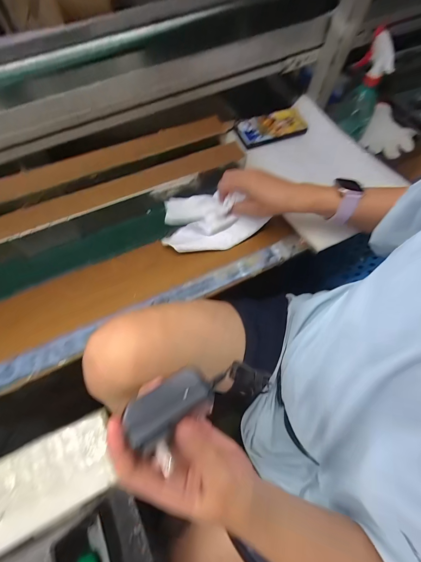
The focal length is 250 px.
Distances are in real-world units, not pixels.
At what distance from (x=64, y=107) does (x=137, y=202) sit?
182 mm

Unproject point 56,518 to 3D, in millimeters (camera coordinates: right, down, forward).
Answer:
(-212, 326, 348)

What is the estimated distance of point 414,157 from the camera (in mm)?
578

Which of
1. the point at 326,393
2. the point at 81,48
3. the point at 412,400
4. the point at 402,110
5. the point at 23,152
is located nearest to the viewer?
the point at 412,400

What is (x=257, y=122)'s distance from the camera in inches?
21.65

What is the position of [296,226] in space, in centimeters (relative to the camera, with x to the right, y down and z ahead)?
(15.4, -9.8, 45.5)

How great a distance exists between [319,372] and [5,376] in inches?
16.69

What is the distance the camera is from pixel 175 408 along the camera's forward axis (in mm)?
189

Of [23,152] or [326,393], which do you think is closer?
[326,393]

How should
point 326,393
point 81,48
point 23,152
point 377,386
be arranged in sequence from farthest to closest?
point 81,48 > point 23,152 > point 326,393 > point 377,386

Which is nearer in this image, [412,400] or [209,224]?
[412,400]

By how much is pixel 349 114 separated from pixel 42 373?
0.776m

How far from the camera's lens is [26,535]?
0.335 m

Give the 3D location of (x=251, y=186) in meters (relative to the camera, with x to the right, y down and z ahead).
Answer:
(0.067, -0.154, 0.412)

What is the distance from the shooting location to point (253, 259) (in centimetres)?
44.5

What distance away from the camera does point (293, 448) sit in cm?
42.4

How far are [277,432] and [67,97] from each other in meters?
0.653

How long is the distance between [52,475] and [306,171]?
77.2 cm

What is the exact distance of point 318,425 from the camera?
13.02 inches

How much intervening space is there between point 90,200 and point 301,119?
0.480 m

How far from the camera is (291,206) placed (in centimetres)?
40.7

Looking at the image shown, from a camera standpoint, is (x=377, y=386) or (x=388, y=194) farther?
(x=388, y=194)

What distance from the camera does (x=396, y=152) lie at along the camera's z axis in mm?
575
